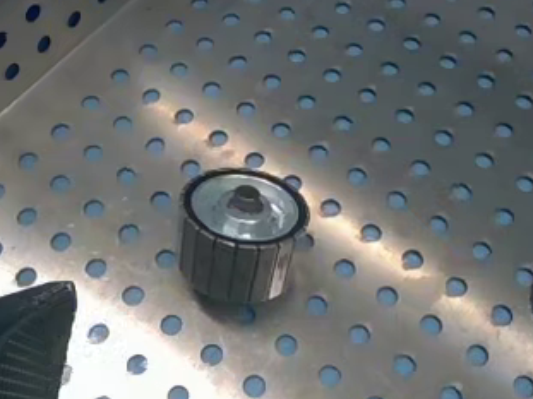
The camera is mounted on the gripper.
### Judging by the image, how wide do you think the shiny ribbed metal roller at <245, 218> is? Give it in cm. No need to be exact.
3 cm

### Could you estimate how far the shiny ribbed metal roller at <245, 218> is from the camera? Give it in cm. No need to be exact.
20 cm

